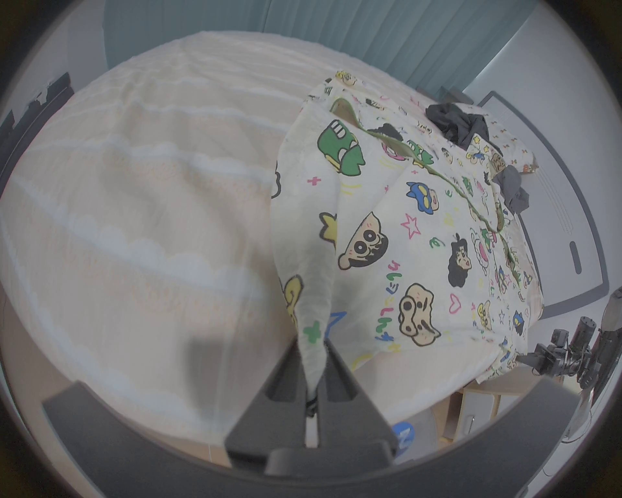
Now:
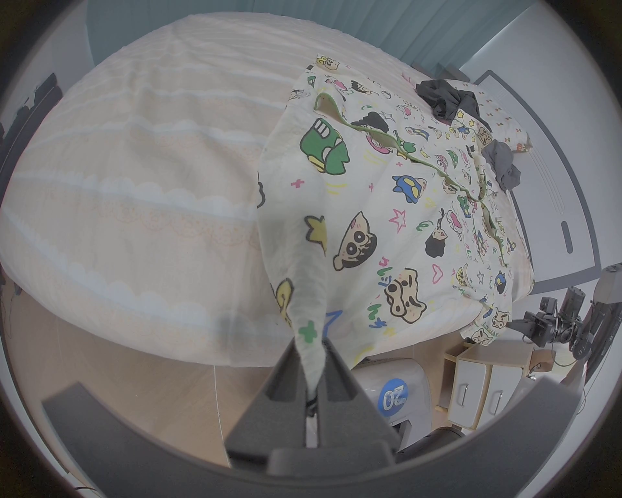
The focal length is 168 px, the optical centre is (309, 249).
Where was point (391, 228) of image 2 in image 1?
moved
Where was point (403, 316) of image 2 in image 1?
moved
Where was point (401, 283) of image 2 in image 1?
moved
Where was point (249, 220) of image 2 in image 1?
[234, 292]
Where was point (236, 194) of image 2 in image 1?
[218, 251]
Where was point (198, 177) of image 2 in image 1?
[170, 224]
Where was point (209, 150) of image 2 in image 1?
[188, 184]
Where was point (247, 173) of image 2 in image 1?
[235, 220]
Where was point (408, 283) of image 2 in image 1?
moved
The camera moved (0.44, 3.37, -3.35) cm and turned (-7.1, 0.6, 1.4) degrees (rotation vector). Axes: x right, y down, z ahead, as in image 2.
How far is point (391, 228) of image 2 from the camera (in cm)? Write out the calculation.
Match in image 1: it moved, so can't triangulate
Depth by eye ~ 13.6 cm
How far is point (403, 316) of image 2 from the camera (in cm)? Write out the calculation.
Match in image 1: it moved, so can't triangulate
Depth by eye ~ 13.7 cm
